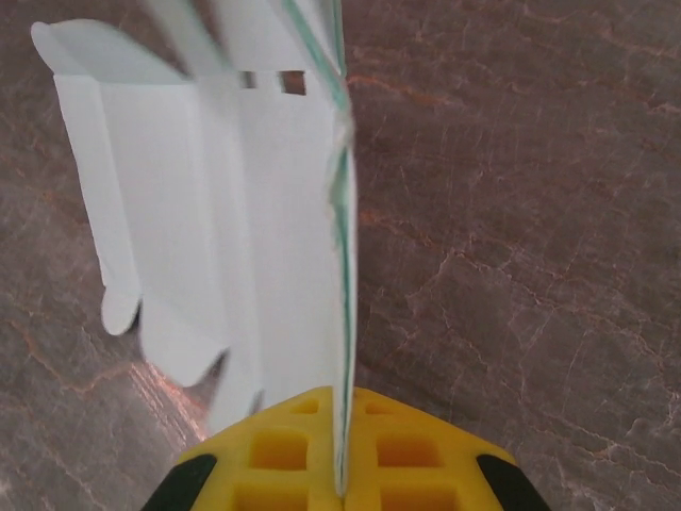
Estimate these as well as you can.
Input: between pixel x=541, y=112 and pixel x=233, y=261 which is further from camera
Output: pixel x=541, y=112
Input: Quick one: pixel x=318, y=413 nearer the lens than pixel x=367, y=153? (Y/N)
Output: Y
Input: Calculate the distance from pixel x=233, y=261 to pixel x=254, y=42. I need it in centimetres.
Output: roughly 9.6 centimetres
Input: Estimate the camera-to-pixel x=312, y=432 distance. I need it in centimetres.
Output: roughly 7.2 centimetres
